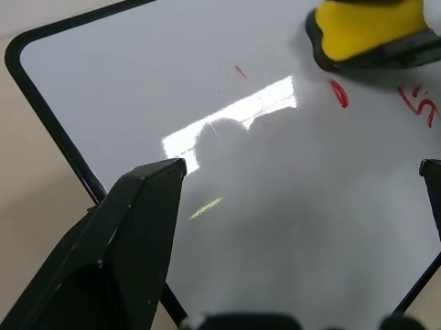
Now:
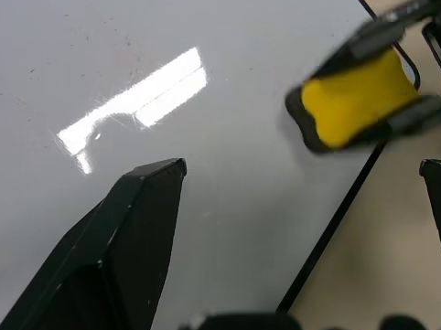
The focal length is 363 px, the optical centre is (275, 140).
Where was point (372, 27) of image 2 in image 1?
moved
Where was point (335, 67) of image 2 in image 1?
moved
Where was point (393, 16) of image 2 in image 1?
moved
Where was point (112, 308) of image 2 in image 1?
on the gripper
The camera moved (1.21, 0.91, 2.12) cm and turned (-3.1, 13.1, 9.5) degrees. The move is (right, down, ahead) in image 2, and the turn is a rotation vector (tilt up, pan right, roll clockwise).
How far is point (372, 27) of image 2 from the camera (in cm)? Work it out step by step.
Same point in image 1: it moved, so can't triangulate
Estimated depth ≈ 15.7 cm
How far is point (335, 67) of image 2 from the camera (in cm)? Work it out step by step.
Same point in image 1: it moved, so can't triangulate
Estimated depth ≈ 16.4 cm
